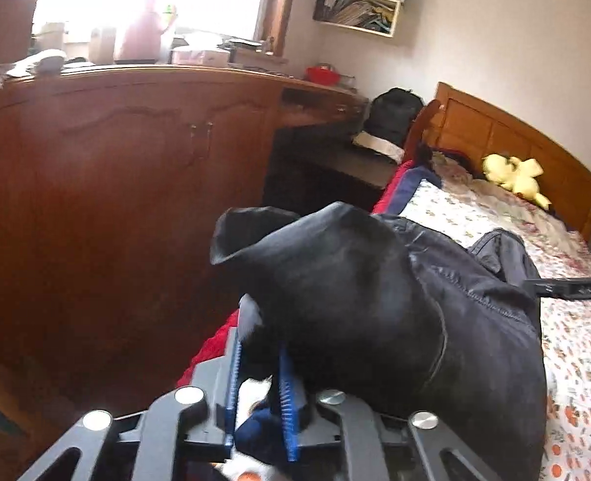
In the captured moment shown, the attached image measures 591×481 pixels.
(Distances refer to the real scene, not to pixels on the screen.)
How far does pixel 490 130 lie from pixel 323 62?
128.3cm

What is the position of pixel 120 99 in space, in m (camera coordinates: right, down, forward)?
(-0.319, -0.276, 0.454)

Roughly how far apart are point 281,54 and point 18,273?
1.697m

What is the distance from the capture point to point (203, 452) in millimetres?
58

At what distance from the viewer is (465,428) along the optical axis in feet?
0.306

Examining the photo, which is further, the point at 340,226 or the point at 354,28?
the point at 354,28

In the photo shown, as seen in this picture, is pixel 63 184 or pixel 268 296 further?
pixel 63 184

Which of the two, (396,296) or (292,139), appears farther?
(292,139)

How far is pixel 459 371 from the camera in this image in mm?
97

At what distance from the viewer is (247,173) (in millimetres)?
960

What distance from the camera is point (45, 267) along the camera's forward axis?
1.377 ft

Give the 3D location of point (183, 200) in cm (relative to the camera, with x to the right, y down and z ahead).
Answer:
(-28.6, -10.8, 73.8)

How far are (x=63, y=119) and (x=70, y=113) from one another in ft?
0.052

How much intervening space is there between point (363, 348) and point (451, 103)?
7.005 ft

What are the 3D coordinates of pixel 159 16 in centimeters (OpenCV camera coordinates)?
(-36.5, -66.6, 63.5)

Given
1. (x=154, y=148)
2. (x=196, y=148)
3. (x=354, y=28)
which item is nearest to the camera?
(x=154, y=148)

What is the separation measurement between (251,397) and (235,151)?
29.66 inches

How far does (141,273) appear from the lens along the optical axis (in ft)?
2.228

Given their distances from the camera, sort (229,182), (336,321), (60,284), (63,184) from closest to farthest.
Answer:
(336,321) → (63,184) → (60,284) → (229,182)

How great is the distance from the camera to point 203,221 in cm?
84.3

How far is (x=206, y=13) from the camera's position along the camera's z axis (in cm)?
109.6

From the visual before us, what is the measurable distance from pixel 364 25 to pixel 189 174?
1722 millimetres

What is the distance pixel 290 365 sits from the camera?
90 mm
